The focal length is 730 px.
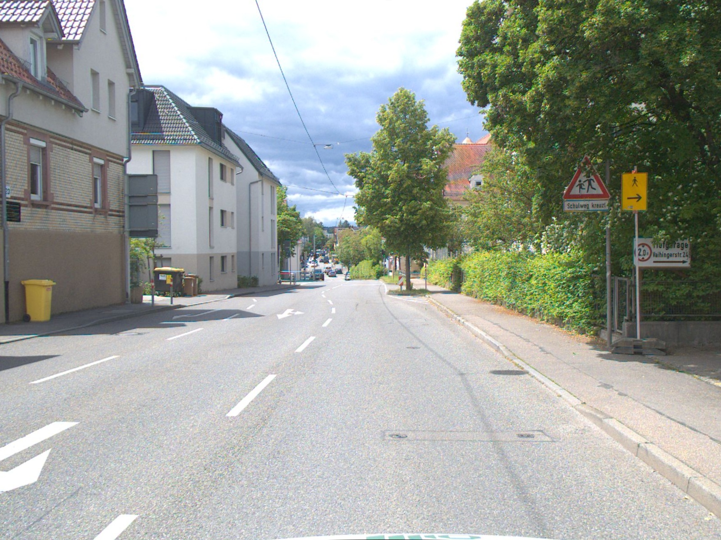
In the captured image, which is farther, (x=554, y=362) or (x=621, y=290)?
(x=621, y=290)

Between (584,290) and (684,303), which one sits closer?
(684,303)

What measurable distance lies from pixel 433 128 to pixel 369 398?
34372 millimetres

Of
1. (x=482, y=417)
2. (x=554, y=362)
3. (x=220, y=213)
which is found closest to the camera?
(x=482, y=417)

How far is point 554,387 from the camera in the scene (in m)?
9.21

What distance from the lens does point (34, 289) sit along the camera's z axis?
19720 millimetres

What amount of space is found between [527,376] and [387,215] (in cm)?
3002

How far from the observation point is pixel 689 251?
1242 cm

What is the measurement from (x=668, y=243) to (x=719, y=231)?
83cm

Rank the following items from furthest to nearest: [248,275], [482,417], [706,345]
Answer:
[248,275] > [706,345] > [482,417]

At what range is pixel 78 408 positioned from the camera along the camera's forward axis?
25.6 feet

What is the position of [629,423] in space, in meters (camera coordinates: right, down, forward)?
(2.51, 1.37, 6.70)

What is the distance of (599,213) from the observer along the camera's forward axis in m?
14.3

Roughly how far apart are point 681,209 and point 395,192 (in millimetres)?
29026

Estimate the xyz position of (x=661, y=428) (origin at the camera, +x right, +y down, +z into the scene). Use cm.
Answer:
(272, 136, 649)

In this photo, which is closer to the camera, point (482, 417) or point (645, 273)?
point (482, 417)

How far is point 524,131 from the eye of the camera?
1186 centimetres

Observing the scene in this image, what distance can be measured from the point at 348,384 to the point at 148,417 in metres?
3.02

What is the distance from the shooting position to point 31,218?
20.4 m

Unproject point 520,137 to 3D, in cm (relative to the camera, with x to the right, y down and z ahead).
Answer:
(262, -208, 1184)

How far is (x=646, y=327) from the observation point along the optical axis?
1238 centimetres

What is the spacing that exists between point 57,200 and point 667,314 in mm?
17470

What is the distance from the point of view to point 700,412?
7.23 meters
